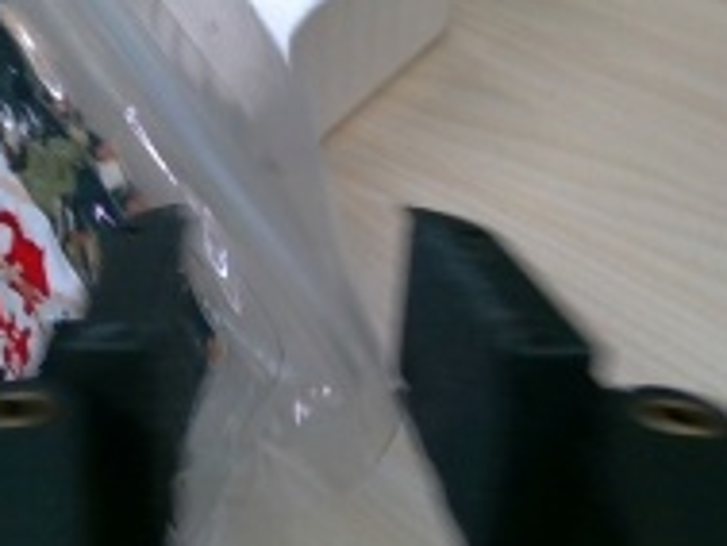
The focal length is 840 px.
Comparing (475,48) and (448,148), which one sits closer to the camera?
(448,148)

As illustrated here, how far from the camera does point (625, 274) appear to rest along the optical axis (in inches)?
13.52

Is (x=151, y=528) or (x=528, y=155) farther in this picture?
(x=528, y=155)

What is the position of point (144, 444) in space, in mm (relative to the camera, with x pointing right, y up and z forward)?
(-19, -15, 72)

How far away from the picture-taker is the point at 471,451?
0.082 metres

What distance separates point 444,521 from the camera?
11.55 inches

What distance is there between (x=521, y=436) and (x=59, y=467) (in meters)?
0.039

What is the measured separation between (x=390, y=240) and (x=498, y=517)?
10.86 inches

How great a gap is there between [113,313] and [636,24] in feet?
1.287

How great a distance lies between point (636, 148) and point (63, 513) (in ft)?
1.164

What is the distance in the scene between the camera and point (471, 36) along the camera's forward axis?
1.367ft

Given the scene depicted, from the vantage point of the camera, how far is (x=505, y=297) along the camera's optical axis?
83 mm

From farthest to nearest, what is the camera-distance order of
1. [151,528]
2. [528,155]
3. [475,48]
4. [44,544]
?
[475,48], [528,155], [151,528], [44,544]

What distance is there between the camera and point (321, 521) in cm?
29.4

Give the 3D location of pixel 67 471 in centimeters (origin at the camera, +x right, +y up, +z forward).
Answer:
(-2.2, -1.5, 5.9)

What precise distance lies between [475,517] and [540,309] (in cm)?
2.0

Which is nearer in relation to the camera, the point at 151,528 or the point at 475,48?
the point at 151,528

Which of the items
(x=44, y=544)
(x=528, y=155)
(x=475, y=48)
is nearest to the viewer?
(x=44, y=544)

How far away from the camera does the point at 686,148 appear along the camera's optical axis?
37.5 centimetres

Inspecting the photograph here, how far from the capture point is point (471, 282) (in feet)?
0.279

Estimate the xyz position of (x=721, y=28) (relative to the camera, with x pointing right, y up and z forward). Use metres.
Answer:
(0.162, 0.113, 0.412)

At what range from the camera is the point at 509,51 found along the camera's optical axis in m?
0.410

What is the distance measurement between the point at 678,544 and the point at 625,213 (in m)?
0.313
